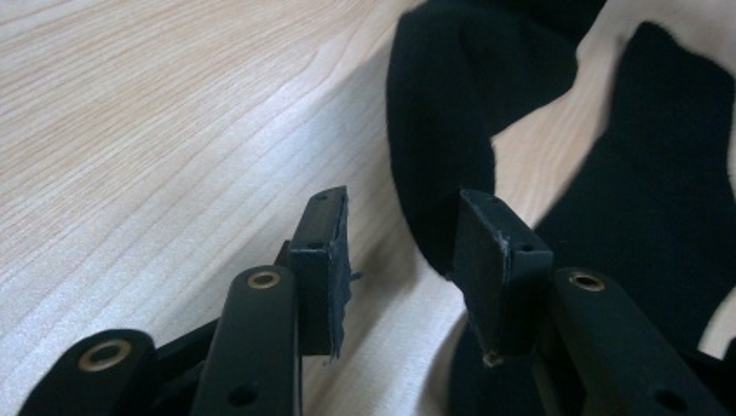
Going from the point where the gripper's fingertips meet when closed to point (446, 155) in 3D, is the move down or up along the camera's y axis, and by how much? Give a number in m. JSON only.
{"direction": "up", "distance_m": 0.023}

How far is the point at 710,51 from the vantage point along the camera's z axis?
253mm

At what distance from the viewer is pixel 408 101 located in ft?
0.404

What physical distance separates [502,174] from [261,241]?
10.7 centimetres

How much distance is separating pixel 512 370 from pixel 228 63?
0.161 metres

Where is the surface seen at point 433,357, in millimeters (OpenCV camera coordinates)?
(22, 51, 128)

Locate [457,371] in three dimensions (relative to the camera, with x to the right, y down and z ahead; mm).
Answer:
(30, 55, 126)

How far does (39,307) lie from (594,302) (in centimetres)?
14.2

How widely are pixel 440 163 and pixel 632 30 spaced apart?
224mm

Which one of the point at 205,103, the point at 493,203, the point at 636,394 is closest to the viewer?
the point at 636,394

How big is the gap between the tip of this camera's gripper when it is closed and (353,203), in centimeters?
3.6

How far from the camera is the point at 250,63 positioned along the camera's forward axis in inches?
6.32

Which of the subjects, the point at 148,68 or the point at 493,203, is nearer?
the point at 493,203

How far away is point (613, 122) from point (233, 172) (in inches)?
7.50

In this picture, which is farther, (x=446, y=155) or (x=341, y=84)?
(x=341, y=84)

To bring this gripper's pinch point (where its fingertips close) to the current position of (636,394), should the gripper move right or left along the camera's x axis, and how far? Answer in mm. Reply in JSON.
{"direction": "right", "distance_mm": 24}

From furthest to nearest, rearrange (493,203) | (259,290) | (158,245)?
(158,245) > (493,203) > (259,290)

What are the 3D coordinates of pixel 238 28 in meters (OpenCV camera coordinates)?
(-0.058, -0.080, 0.167)

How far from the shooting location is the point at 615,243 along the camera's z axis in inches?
6.40

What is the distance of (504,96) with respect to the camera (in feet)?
0.584

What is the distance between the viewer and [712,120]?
20.9 centimetres

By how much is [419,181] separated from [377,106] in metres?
0.066

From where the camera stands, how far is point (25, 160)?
0.406ft

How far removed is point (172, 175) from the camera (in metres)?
0.133

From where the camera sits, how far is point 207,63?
0.155m

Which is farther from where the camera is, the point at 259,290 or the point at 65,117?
the point at 65,117

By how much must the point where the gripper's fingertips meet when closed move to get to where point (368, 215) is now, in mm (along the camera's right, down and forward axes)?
(-9, -5, 31)
